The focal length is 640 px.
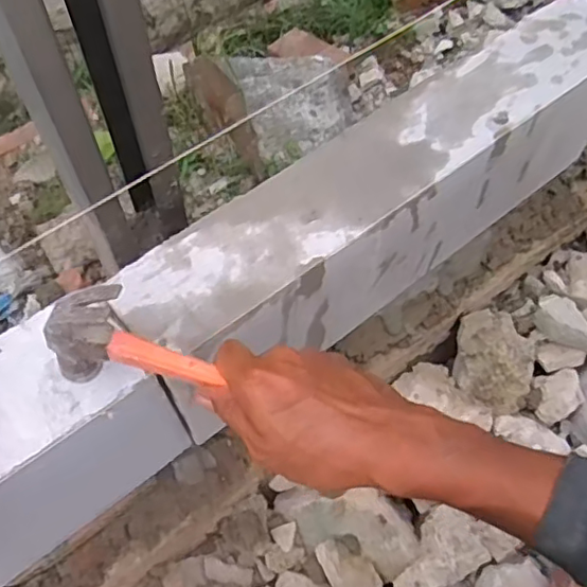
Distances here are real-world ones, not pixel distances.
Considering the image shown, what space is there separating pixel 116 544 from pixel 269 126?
630mm

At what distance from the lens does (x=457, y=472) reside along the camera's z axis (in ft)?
1.136

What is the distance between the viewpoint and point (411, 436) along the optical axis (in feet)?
1.182

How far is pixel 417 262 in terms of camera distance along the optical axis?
26.86 inches

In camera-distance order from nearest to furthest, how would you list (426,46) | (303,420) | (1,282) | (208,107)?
(303,420), (1,282), (208,107), (426,46)

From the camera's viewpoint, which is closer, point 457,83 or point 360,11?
point 457,83

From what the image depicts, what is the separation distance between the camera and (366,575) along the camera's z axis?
0.712 meters

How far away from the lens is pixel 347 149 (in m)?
0.577

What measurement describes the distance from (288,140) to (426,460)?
0.734 meters

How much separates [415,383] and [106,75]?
18.19 inches

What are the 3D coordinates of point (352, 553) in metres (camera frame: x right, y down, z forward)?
(0.067, 0.295, 0.722)

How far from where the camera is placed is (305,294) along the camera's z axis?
0.546 metres

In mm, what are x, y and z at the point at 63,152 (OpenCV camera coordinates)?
(-213, -131, 595)

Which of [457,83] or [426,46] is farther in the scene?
[426,46]

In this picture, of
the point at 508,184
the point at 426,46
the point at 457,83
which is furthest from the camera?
the point at 426,46

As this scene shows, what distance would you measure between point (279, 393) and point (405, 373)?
421mm

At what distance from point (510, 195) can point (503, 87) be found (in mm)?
159

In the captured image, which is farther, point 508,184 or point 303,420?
point 508,184

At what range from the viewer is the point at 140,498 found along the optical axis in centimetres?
64.9

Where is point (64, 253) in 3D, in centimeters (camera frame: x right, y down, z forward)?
(-32.1, -5.6, 90.1)

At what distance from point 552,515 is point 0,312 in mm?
742

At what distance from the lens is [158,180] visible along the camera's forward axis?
723 mm

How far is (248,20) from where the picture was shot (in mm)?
1258
